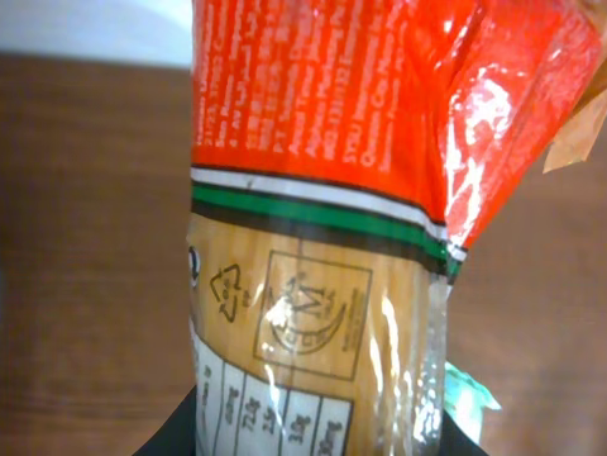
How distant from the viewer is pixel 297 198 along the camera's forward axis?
61mm

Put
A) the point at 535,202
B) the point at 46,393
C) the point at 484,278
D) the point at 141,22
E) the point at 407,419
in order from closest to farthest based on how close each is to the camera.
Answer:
the point at 407,419 < the point at 46,393 < the point at 141,22 < the point at 484,278 < the point at 535,202

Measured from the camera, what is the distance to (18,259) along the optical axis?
0.447 m

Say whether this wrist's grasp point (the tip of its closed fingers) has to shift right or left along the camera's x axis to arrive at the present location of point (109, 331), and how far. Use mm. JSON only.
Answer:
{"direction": "left", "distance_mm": 207}

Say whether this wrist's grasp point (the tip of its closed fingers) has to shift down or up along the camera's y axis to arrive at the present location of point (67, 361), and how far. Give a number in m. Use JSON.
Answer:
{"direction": "down", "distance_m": 0.104}

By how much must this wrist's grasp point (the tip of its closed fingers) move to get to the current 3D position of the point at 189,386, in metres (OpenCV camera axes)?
(-0.121, 0.133, 0.338)

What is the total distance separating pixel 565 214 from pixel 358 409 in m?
0.612

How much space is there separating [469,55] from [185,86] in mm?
521

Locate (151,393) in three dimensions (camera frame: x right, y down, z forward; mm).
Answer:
(-158, 171, 426)

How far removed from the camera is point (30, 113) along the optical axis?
49.6cm

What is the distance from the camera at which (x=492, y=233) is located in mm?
532

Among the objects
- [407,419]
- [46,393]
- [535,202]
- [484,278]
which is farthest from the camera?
[535,202]

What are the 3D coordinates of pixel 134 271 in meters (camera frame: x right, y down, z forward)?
(-0.188, 0.049, 0.459)

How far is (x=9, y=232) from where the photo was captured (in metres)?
0.453

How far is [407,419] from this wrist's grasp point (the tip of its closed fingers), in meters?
0.037

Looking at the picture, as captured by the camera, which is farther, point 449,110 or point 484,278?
point 484,278

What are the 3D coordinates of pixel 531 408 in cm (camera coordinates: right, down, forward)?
(26.9, 21.2, 47.3)

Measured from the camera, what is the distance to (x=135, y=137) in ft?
1.658

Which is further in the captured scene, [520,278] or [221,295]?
[520,278]

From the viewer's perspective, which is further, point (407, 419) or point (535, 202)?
point (535, 202)

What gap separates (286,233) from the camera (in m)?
0.061

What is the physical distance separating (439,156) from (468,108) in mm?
10

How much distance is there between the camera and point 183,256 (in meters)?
0.472

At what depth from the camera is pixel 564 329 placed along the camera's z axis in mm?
507

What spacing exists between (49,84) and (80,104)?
0.047 meters

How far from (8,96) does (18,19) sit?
0.295 feet

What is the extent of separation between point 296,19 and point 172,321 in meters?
0.434
